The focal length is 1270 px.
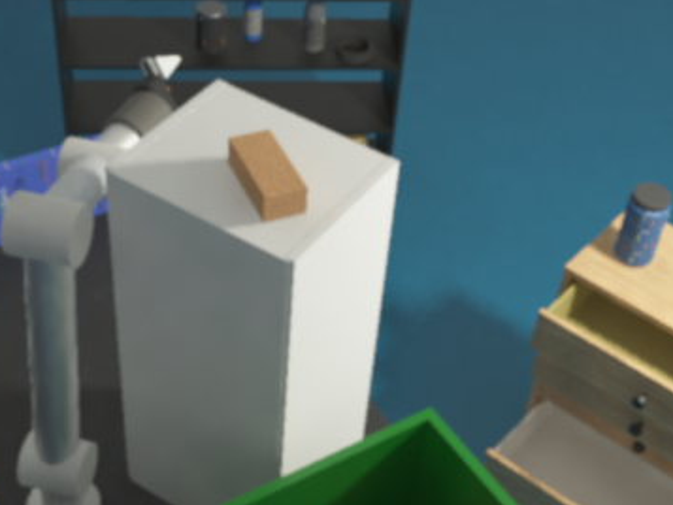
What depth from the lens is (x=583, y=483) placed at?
257.8 cm

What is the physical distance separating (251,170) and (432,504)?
52.1 centimetres

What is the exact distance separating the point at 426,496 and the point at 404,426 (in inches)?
5.20

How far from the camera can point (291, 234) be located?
1.259m

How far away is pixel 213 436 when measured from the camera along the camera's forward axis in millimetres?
1486

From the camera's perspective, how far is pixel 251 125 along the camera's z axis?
1.385 meters

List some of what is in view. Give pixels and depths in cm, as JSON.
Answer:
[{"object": "box", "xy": [266, 176], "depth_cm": 126.9}]

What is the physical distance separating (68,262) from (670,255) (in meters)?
1.437

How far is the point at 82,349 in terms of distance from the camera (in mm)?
1827

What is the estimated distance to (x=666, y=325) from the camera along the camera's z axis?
2.295 m

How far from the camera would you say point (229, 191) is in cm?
130.1

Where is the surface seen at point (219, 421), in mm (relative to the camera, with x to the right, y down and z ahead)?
(-135, 195, 1460)

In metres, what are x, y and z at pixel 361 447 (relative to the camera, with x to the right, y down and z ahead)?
(0.028, 0.224, 1.450)

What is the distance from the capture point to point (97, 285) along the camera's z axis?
1.925 m
